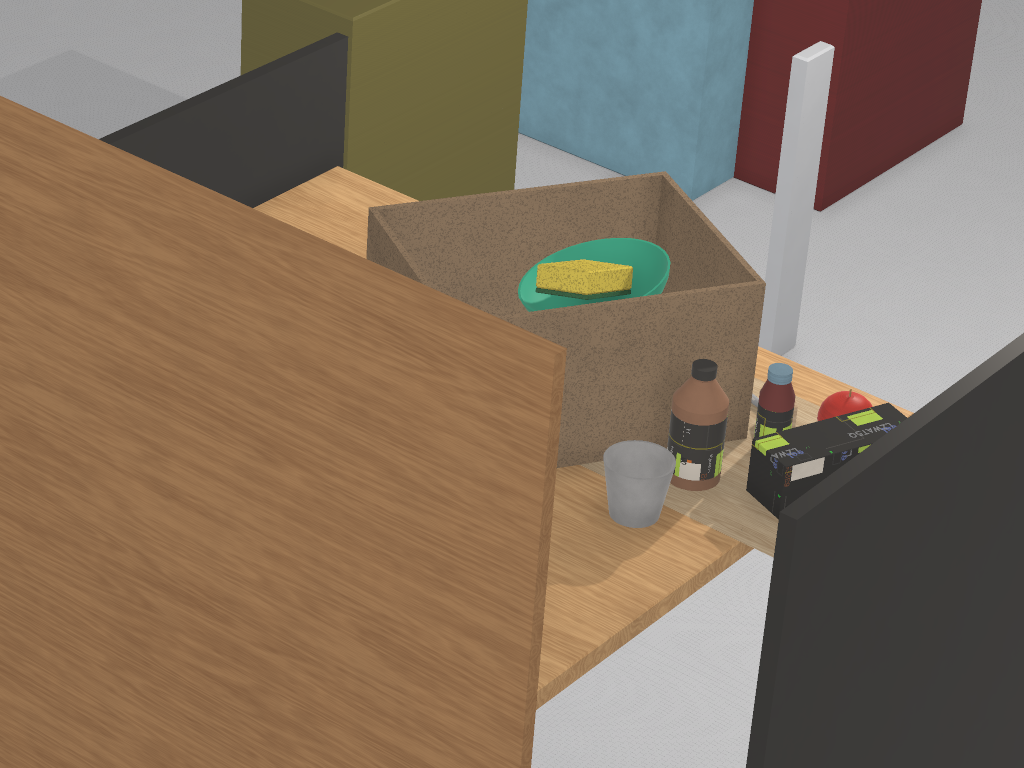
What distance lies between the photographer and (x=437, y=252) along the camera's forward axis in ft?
12.247

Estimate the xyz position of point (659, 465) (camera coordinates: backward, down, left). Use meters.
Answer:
(-3.519, 0.096, -0.174)

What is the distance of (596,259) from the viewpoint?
375.5 centimetres

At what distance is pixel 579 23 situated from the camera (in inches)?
229.40

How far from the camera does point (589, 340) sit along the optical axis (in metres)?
3.519

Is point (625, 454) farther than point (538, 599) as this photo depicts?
Yes

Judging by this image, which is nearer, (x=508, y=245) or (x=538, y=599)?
(x=538, y=599)

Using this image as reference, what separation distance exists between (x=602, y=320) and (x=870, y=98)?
2428 millimetres

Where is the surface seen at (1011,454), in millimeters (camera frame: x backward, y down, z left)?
(-3231, 76, -541)

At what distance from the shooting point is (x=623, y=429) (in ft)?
11.831

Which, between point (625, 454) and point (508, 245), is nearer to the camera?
point (625, 454)

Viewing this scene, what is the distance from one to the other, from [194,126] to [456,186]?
1.391 metres

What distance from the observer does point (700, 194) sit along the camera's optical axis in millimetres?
5844

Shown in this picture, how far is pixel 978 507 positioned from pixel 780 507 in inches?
14.31

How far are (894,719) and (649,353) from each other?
22.46 inches

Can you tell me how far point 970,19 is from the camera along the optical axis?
6.047 meters

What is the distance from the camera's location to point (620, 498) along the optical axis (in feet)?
11.410

